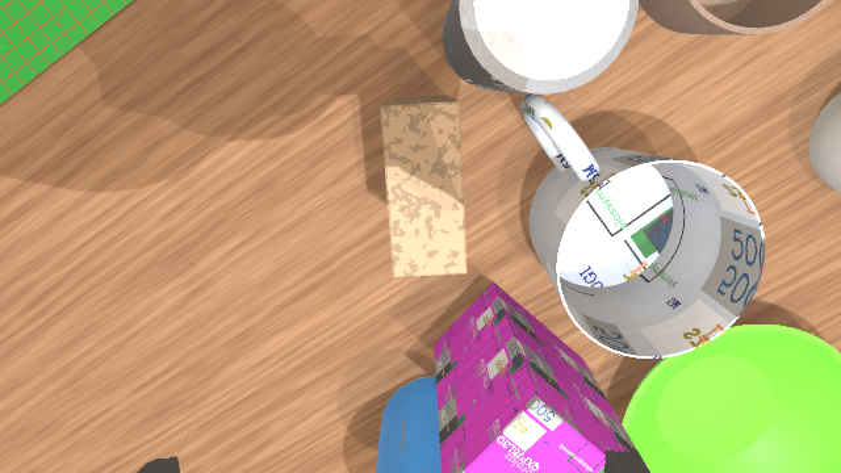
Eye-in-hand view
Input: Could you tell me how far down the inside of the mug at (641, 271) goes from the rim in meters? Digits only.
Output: 0.08
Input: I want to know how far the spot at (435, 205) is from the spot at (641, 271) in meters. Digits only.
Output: 0.17
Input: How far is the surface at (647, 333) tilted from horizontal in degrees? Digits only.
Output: 88
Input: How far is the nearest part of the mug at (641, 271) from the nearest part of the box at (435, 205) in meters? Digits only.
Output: 0.03
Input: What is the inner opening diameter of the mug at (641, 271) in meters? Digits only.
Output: 0.08
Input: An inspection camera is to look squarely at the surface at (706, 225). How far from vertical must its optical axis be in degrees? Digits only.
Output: 87
